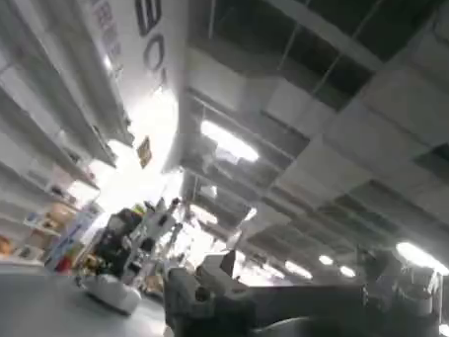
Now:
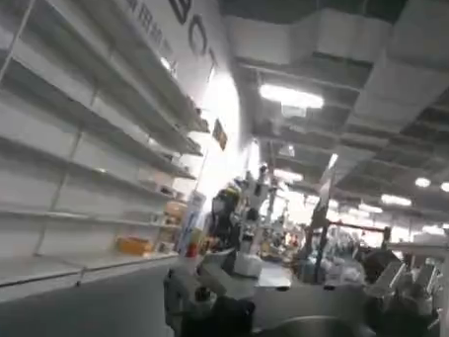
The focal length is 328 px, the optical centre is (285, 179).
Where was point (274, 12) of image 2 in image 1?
[237, 62]
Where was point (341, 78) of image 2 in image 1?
[280, 142]
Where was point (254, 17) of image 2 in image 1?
[217, 58]
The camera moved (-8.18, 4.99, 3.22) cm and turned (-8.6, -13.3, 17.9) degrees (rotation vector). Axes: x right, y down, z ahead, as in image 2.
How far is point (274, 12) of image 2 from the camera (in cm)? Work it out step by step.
In image 1: (237, 62)
Lens distortion: small
Corrected for the turn = (237, 62) rotated by (8.6, 13.3, -17.9) degrees = (269, 17)
Disparity in x = 269 - 274 = -5 px, too small to triangulate
Depth ≈ 456.4 cm
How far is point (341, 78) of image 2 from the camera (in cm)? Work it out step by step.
In image 1: (280, 142)
Lens distortion: small
Corrected for the turn = (280, 142) rotated by (8.6, 13.3, -17.9) degrees = (337, 82)
Disparity in x = 337 - 341 = -4 px, too small to triangulate
Depth ≈ 559.4 cm
